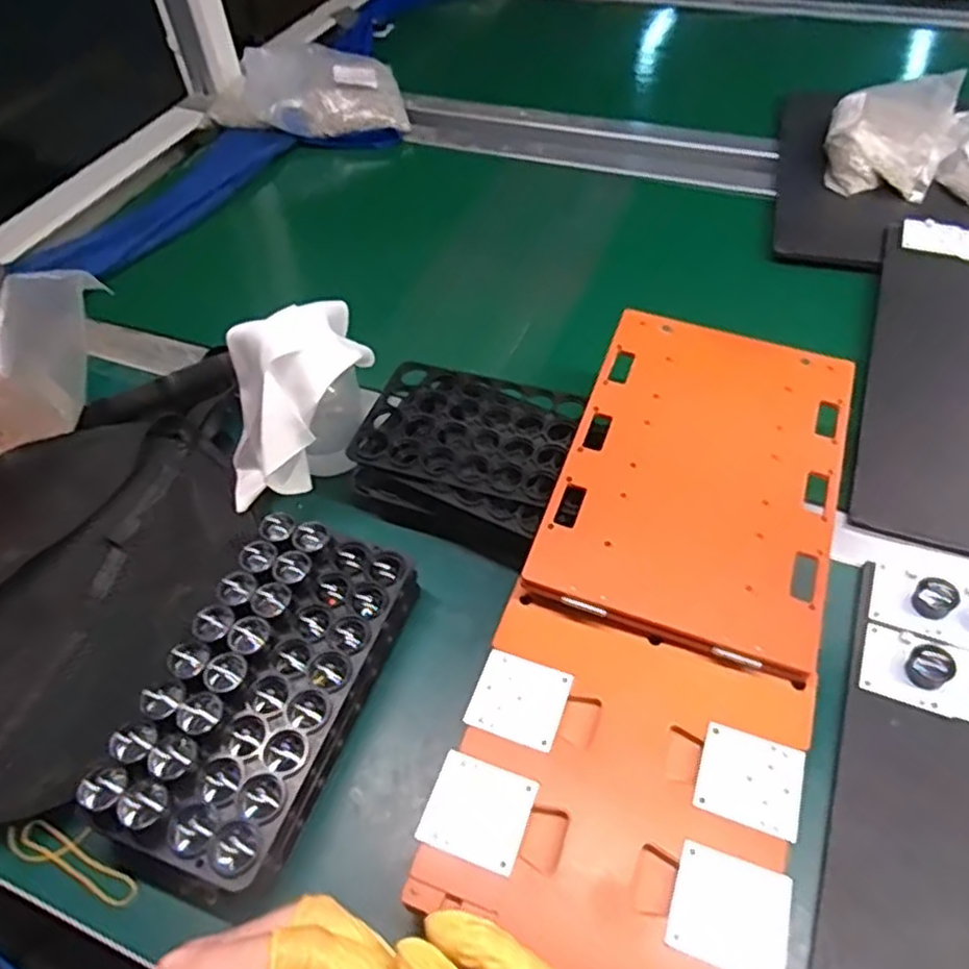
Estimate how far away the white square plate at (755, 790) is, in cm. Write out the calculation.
Endpoints: (699, 765), (801, 799)
Physical span ≈ 5.3 cm
Span in pixels = √((801 - 699)² + (799 - 765)²) = 108 px
Focal length ≈ 720 px
Distance from the camera = focal length × physical span / span in pixels = 720 × 5.3 / 108 = 35.3 cm
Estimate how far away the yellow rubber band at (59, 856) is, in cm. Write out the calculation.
Endpoints: (8, 826), (138, 893)
Physical span ≈ 7.7 cm
Span in pixels = √((138 - 8)² + (893 - 826)²) = 146 px
Distance from the camera = focal length × physical span / span in pixels = 720 × 7.7 / 146 = 38.0 cm
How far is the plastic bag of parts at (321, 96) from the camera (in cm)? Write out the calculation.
Endpoints: (210, 109), (408, 119)
Physical span ≈ 25.0 cm
Span in pixels = √((408 - 210)² + (119 - 109)²) = 198 px
Distance from the camera = focal length × physical span / span in pixels = 720 × 25.0 / 198 = 90.9 cm
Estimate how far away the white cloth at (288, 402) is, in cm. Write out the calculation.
Endpoints: (300, 305), (300, 494)
Physical span ≈ 12.9 cm
Span in pixels = 494 - 305 = 189 px
Distance from the camera = focal length × physical span / span in pixels = 720 × 12.9 / 189 = 49.1 cm
